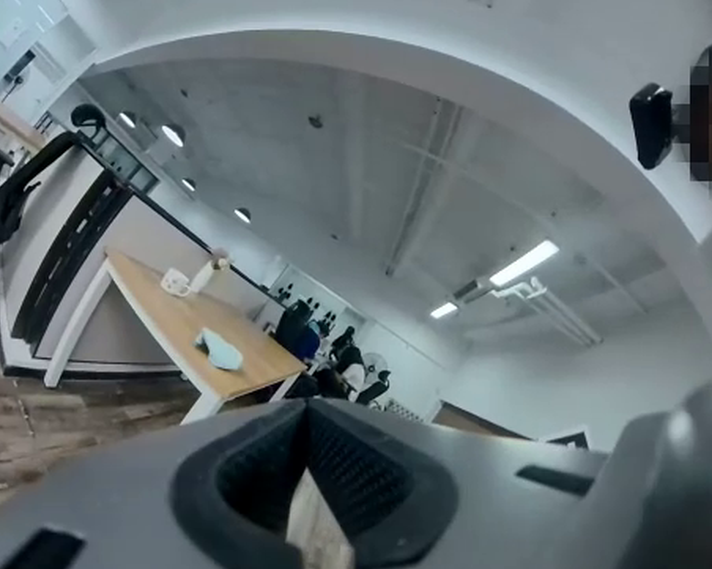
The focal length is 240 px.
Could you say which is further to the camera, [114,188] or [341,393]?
[341,393]

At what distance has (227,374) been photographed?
1.902ft

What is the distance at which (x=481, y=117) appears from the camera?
1934 millimetres

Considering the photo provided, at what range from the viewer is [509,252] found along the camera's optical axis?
10.798 feet

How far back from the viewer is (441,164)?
268.7 cm

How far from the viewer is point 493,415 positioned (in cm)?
372.3

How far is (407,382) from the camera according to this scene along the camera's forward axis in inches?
221.77

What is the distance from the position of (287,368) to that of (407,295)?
16.693 feet

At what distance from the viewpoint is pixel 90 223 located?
557mm

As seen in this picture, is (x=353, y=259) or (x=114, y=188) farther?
(x=353, y=259)

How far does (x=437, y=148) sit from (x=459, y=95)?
1850mm

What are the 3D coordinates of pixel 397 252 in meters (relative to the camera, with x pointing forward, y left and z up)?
(5.008, -0.878, 0.654)

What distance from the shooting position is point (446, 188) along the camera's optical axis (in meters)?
2.973

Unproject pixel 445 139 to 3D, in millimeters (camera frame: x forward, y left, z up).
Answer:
(2322, -1002, 1525)

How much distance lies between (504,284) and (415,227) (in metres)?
1.643

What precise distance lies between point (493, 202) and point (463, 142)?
2.998ft

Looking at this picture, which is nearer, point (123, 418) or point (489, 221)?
point (123, 418)

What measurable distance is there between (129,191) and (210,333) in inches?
26.36

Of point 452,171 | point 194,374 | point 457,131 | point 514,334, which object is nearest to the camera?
point 194,374

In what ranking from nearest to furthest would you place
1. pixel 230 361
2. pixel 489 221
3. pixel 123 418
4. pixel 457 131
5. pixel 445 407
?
pixel 230 361, pixel 123 418, pixel 457 131, pixel 489 221, pixel 445 407

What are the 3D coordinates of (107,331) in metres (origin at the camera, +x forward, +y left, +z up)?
(0.767, 1.204, -0.245)

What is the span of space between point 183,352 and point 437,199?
3.390m

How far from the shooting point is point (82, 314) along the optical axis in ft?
1.828
